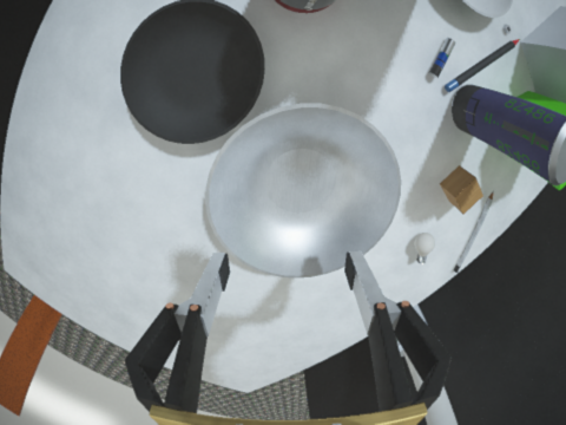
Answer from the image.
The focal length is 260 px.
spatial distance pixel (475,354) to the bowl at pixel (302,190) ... 21.9 in
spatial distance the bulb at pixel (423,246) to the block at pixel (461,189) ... 3.3 in
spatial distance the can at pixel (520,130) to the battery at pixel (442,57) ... 3.9 in
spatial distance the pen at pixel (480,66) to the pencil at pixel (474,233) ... 9.0 in
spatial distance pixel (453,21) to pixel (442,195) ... 7.7 in
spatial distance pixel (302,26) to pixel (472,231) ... 13.5 in
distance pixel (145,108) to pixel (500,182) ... 16.7 in
